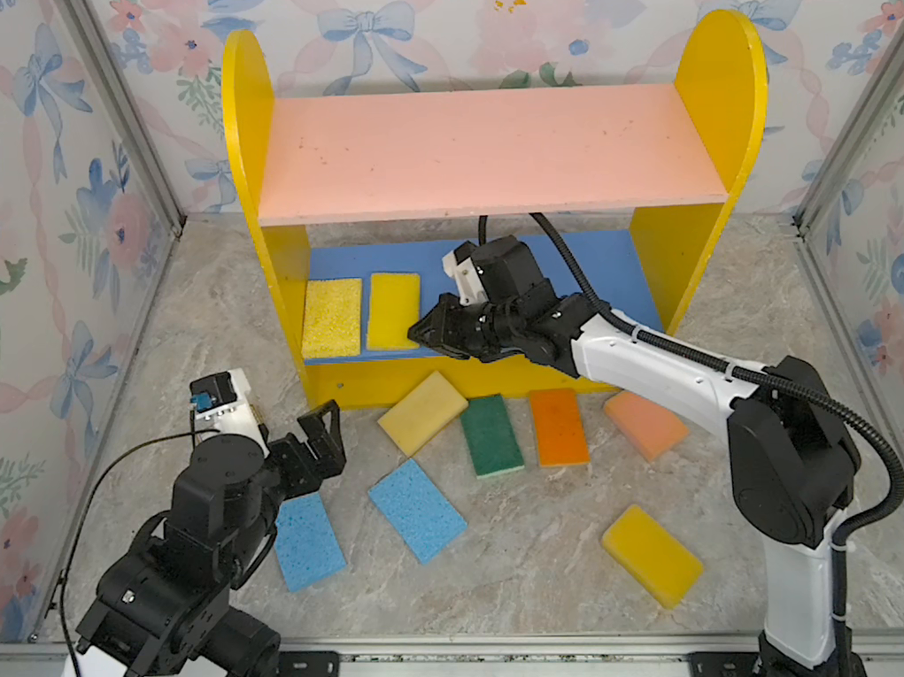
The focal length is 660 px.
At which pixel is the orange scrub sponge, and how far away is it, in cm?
(560, 419), 96.2 cm
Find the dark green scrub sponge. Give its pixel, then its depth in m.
(486, 426), 0.946 m
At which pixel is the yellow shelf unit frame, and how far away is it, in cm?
(677, 242), 75.2 cm
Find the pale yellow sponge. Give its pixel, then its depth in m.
(433, 404), 0.961 m
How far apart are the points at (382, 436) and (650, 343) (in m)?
0.466
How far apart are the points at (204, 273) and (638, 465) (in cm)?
78.0
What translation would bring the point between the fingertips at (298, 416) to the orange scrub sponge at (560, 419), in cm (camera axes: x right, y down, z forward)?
32.6, 5.0, 22.9
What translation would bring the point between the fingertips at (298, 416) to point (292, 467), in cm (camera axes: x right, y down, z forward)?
1.8, 2.9, -10.1
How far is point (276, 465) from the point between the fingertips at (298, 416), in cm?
10.8
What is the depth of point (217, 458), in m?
0.525
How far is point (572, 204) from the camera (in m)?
0.686
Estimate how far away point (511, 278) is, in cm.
70.6
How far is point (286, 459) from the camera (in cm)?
62.8
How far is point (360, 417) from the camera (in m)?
0.975
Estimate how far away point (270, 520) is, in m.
0.596
